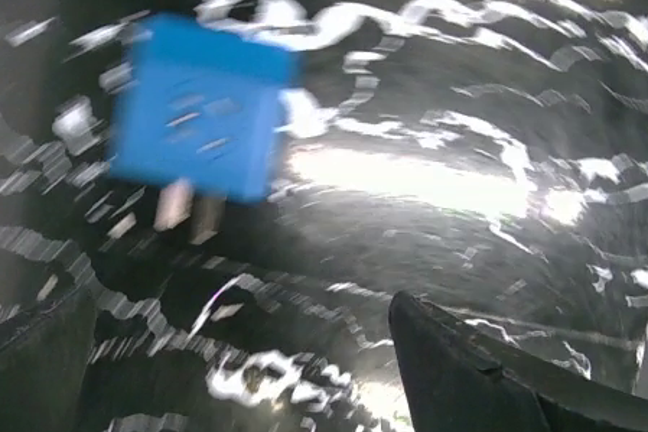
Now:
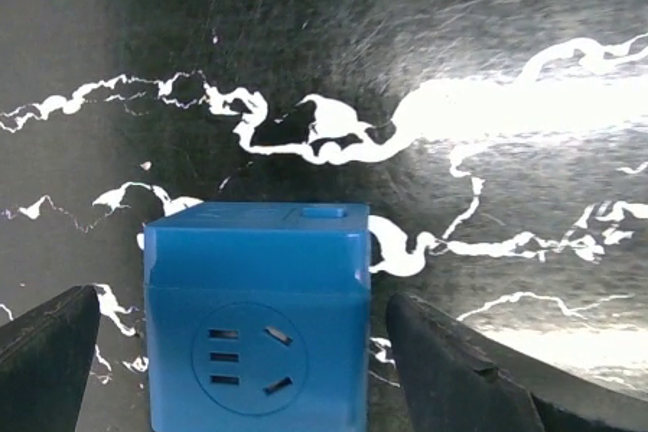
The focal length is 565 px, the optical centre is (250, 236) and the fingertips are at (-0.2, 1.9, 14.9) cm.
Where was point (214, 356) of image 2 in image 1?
[179, 111]
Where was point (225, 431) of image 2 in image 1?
[172, 168]
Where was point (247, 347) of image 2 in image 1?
[204, 109]
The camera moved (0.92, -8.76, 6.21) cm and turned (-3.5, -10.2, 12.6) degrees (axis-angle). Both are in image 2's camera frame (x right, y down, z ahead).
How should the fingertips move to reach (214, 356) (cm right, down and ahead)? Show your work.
In image 1: (179, 111)
Lens distortion: small
Corrected for the turn = (179, 111) rotated by (3.5, 10.2, -12.6) degrees = (249, 84)
Disparity in y = 84 - 356 = -272 px
Pixels from centre = 84 - 236 = -152 px
Depth = (focal length * move down - pixels from centre * move ahead) / disparity = (565 * (-8.76) - (-152) * 6.21) / (-272) = (-4949.4 - (-943.92)) / (-272) = -4005.48 / (-272) = 14.7 cm
Right of the camera = (x - centre x) * depth / focal length = (214 - 250) * 14.7 / 565 = -0.9 cm
Down from the camera = (y - centre y) * depth / focal length = (356 - 236) * 14.7 / 565 = 3.1 cm
Offset = (right, down, depth) - fingertips = (-0.9, 3.1, 14.7) - (-0.2, 1.9, 14.9) = (-0.7, 1.2, -0.2) cm
Would the fingertips close on that exact spot? yes
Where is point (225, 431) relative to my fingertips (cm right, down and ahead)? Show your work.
In image 1: (172, 168)
Lens distortion: small
Corrected for the turn = (172, 168) rotated by (3.5, 10.2, -12.6) degrees = (255, 141)
Disparity in y = 141 - 431 = -290 px
Pixels from centre = 141 - 236 = -95 px
Depth = (focal length * move down - pixels from centre * move ahead) / disparity = (565 * (-8.76) - (-95) * 6.21) / (-290) = (-4949.4 - (-589.95)) / (-290) = -4359.45 / (-290) = 15.0 cm
Right of the camera = (x - centre x) * depth / focal length = (225 - 250) * 15.0 / 565 = -0.7 cm
Down from the camera = (y - centre y) * depth / focal length = (431 - 236) * 15.0 / 565 = 5.2 cm
Offset = (right, down, depth) - fingertips = (-0.7, 5.2, 15.0) - (-0.2, 1.9, 14.9) = (-0.5, 3.3, 0.1) cm
Would the fingertips close on that exact spot? no
